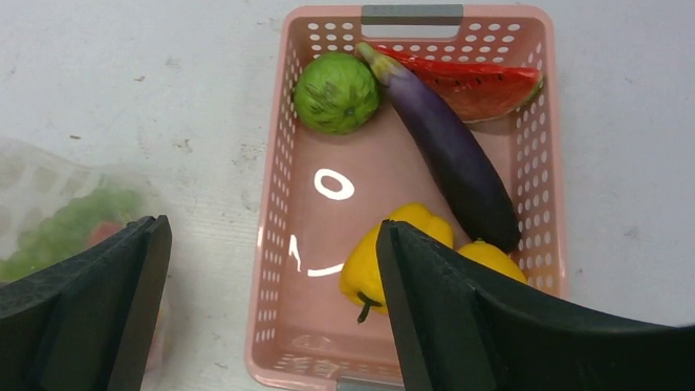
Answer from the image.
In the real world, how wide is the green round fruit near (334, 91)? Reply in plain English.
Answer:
6.9 cm wide.
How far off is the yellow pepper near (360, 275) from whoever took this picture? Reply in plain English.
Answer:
Its depth is about 32.7 cm.
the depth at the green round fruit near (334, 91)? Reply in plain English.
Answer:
That's 36.7 cm.
